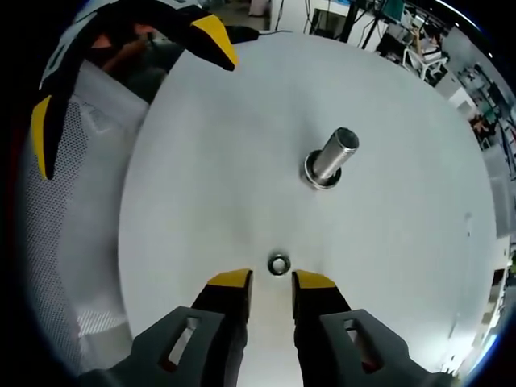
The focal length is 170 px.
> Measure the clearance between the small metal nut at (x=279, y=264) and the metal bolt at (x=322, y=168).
6 centimeters
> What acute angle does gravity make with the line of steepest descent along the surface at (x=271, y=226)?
90 deg
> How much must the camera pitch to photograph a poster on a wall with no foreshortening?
74 deg
